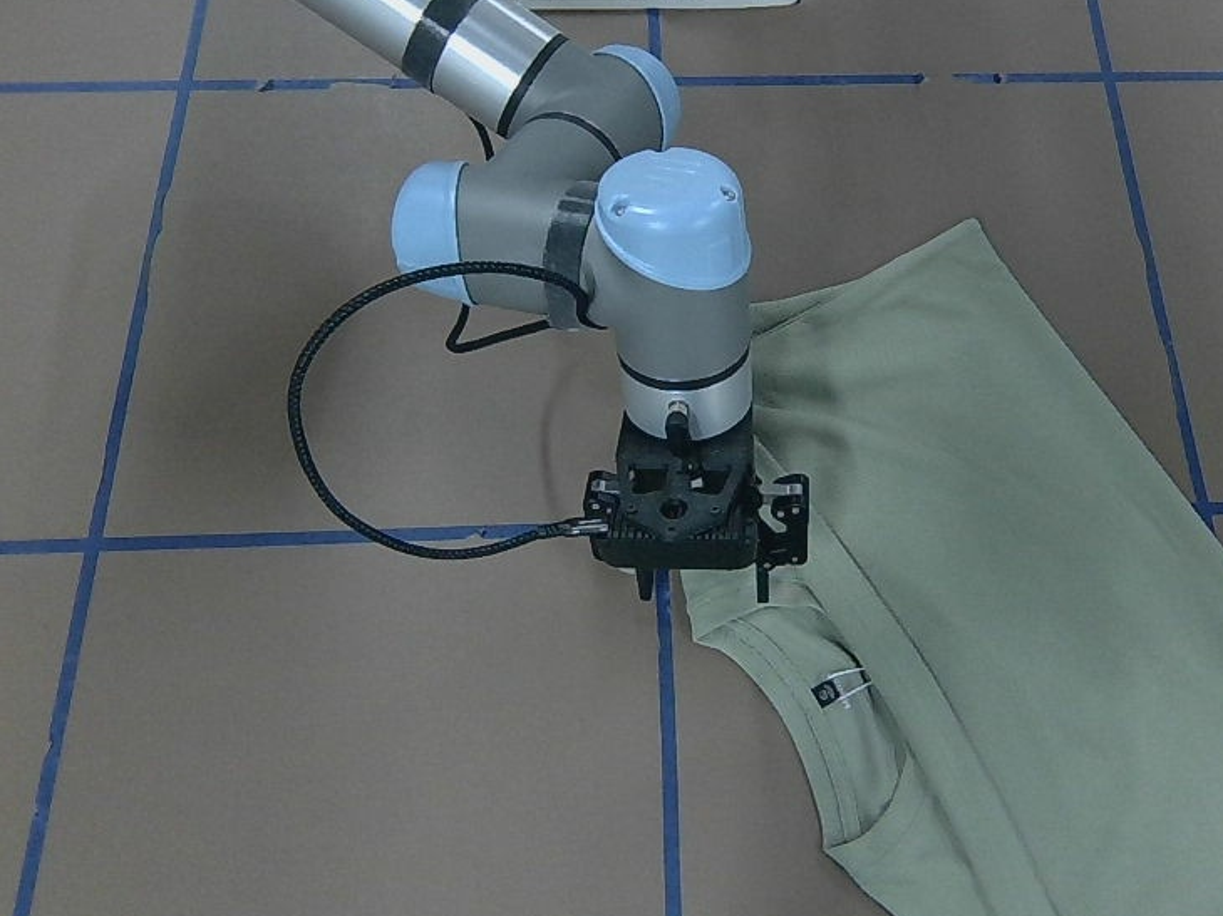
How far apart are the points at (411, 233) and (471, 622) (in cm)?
30.8
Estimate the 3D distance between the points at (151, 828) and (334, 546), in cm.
20.5
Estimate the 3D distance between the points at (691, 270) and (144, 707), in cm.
49.8
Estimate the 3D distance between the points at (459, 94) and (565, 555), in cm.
32.4
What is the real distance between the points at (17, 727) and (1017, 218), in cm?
81.6
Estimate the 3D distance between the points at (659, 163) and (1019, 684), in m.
0.437
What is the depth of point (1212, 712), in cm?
77.8
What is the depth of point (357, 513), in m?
0.829
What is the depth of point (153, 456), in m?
0.842
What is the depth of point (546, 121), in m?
0.671
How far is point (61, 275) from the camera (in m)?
0.895
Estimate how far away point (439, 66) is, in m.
0.695
